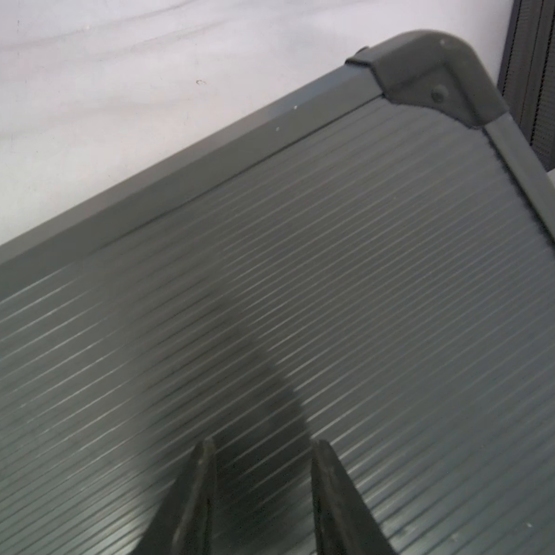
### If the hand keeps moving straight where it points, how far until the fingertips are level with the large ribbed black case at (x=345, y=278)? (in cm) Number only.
3.6

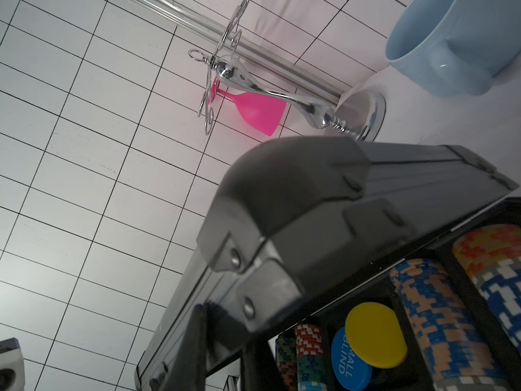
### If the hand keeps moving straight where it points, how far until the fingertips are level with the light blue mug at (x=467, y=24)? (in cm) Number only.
21.4

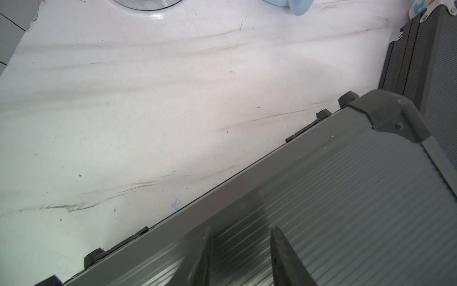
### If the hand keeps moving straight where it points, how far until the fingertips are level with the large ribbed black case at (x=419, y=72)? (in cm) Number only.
13.6

